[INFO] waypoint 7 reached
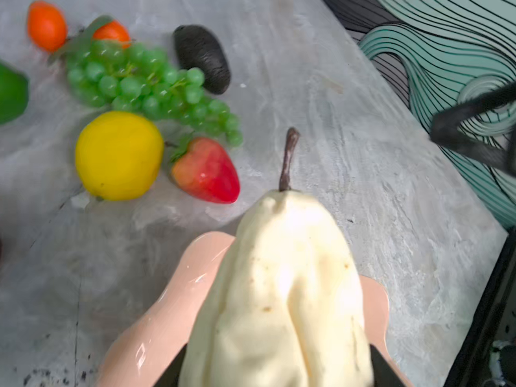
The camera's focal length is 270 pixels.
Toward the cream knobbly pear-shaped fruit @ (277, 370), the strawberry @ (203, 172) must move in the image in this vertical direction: down.
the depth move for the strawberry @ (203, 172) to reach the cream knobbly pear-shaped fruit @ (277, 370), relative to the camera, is closer
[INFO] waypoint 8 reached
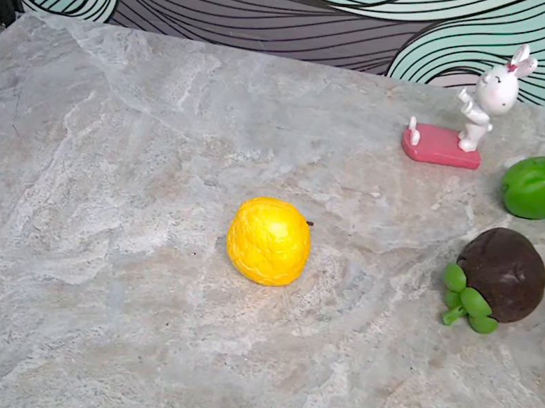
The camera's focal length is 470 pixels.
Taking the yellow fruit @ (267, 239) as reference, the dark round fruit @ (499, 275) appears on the right side in the photo.
